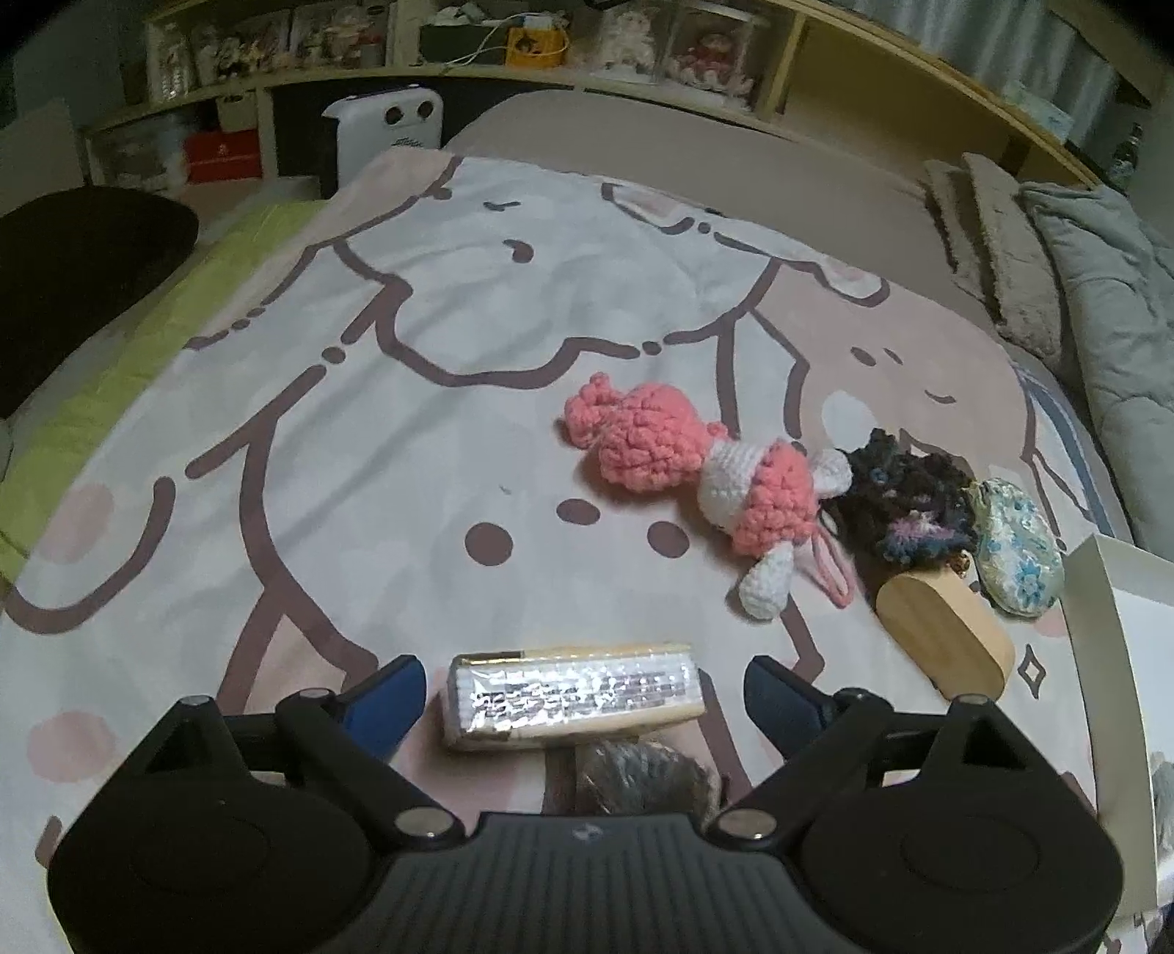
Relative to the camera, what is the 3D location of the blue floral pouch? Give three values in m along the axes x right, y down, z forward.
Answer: (0.275, 0.022, 0.266)
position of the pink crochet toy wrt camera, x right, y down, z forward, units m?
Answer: (0.028, -0.042, 0.232)
